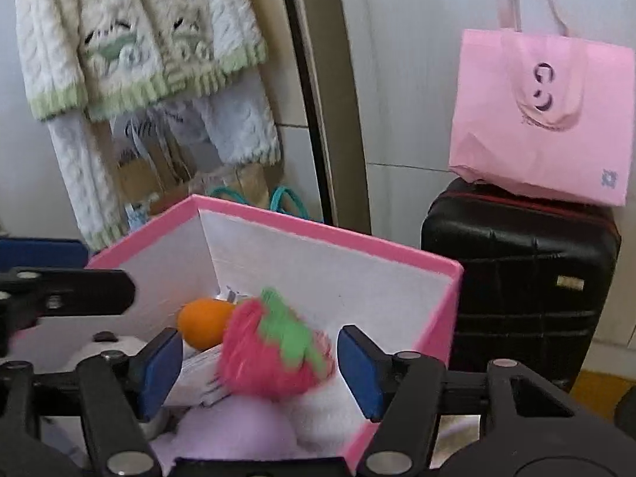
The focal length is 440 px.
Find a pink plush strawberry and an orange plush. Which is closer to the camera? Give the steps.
Pink plush strawberry: at (272, 360), depth ≈ 22.3 cm
Orange plush: at (203, 322), depth ≈ 31.7 cm
Compare the depths: 22.3 < 31.7
Closer: pink plush strawberry
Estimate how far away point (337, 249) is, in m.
0.25
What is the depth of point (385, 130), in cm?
88.4
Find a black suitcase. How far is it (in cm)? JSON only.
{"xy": [522, 286], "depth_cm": 61.3}
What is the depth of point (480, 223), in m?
0.65
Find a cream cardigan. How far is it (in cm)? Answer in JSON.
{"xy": [128, 16], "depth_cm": 78.8}
